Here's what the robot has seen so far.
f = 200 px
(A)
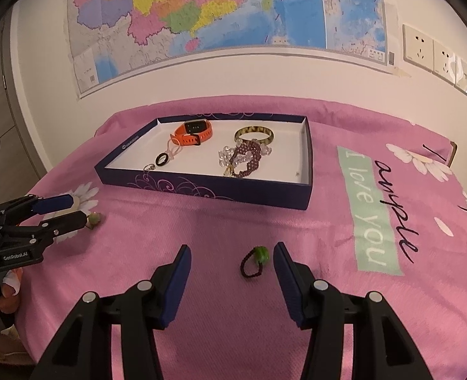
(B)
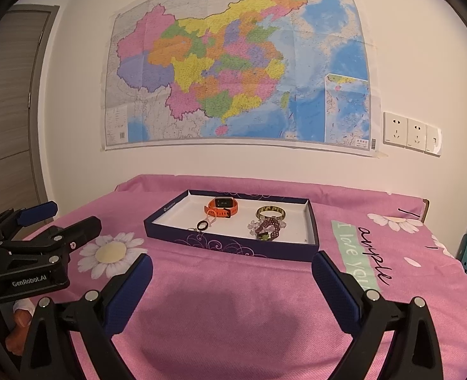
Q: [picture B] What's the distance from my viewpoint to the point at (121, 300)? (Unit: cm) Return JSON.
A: {"value_cm": 6.3}
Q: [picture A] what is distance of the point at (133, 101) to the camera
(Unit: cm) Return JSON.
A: {"value_cm": 46.9}
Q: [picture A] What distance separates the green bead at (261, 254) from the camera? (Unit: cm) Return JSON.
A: {"value_cm": 13.8}
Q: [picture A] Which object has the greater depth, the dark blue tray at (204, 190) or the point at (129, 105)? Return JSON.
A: {"value": "point at (129, 105)"}
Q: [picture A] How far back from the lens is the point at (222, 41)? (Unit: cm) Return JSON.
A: {"value_cm": 32.3}
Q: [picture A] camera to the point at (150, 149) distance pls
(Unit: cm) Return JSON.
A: {"value_cm": 32.0}
